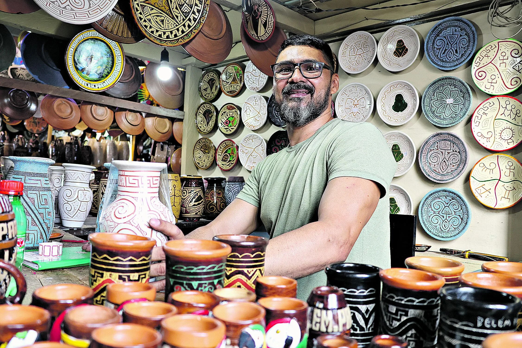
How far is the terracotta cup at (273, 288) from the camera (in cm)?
68.2
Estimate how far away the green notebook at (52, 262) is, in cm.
143.9
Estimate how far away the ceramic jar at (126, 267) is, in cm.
71.0
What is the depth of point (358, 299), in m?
0.703
